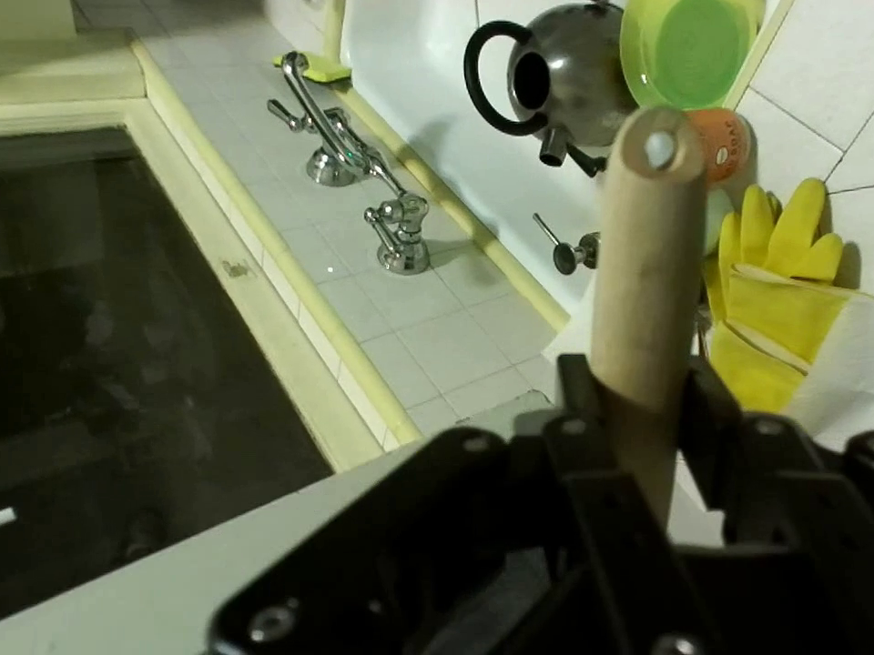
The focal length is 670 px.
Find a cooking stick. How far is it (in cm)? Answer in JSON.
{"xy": [655, 196], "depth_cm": 13.3}
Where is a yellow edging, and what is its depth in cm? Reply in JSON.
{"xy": [355, 360], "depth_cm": 77.4}
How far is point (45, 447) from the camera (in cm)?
108.0
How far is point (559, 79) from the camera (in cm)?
84.9
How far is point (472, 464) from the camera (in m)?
0.113
